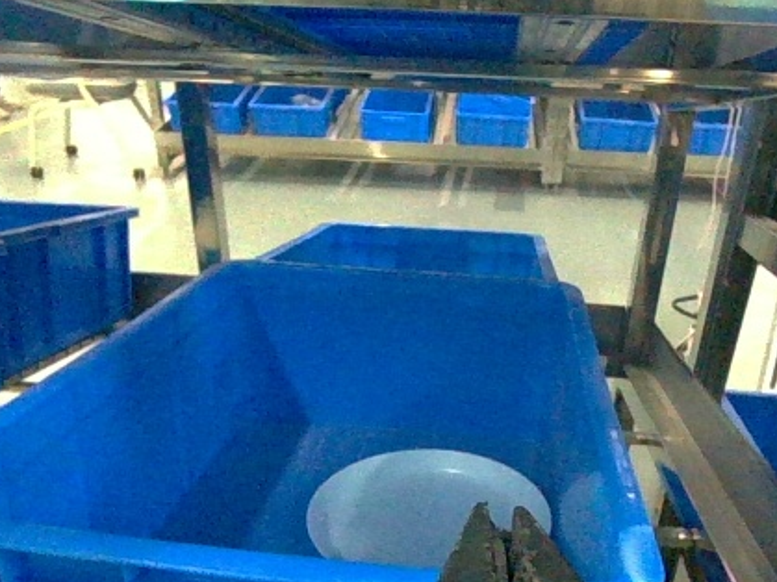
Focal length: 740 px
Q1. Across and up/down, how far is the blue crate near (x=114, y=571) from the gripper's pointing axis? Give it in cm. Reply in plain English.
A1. Shift 13.0 centimetres left and 14.0 centimetres down.

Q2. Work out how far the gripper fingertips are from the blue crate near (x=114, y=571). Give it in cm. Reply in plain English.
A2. I estimate 22.9 centimetres.

